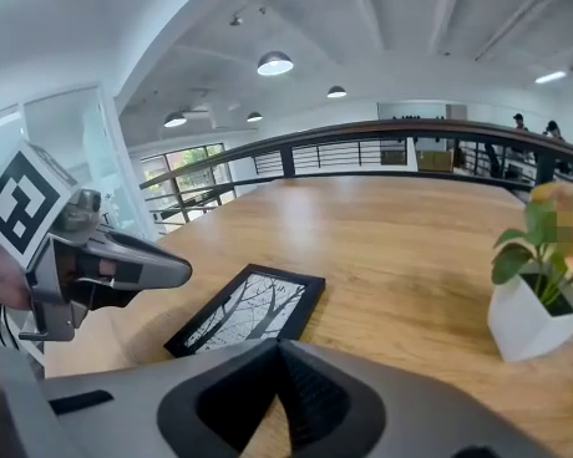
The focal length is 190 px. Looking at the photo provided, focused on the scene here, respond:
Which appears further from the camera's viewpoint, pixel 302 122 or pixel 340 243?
pixel 302 122

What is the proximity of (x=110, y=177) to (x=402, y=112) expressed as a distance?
6.83 metres

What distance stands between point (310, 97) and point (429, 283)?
6.10 metres

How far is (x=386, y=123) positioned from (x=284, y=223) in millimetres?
680

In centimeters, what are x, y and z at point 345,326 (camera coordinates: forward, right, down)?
(16.0, 5.7, 9.2)

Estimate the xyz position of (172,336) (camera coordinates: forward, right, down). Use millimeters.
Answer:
(159, -120, 112)

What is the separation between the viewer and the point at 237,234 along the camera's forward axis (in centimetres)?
40.0

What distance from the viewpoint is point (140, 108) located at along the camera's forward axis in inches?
124.60

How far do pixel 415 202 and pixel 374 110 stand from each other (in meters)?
5.84

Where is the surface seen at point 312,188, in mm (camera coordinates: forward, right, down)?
(671, 92, -146)

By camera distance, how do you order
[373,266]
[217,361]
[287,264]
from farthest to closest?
1. [287,264]
2. [373,266]
3. [217,361]

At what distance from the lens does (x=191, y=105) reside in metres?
3.99

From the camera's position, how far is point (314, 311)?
0.600 feet

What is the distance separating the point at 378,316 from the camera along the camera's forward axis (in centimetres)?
16.4

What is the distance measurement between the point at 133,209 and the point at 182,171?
42.87 inches

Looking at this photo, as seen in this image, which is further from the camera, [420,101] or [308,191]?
[420,101]

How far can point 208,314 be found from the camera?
0.610 feet

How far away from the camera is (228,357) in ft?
0.24

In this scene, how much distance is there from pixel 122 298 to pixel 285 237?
0.883 ft

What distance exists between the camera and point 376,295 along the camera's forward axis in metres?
0.19

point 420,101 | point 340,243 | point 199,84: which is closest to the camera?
point 340,243

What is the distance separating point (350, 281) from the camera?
0.22m

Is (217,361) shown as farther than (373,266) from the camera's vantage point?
No
